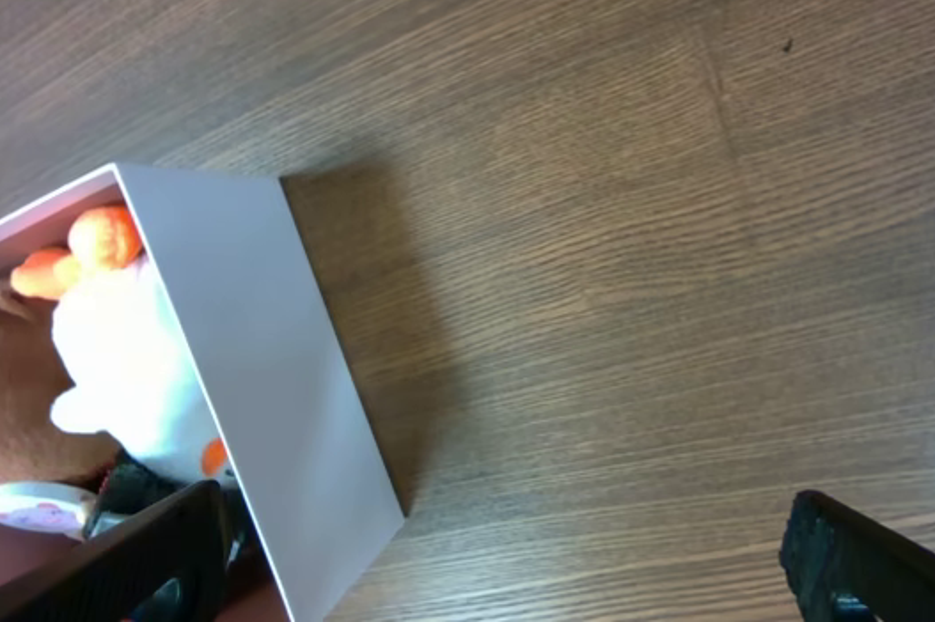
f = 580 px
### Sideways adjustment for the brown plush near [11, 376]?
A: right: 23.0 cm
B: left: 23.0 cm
B

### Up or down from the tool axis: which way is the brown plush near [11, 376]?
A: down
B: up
A

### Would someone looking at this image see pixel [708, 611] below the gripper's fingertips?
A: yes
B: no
A

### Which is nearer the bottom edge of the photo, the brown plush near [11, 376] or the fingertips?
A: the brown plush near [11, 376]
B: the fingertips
B

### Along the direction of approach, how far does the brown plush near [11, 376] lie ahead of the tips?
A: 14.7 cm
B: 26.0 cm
A

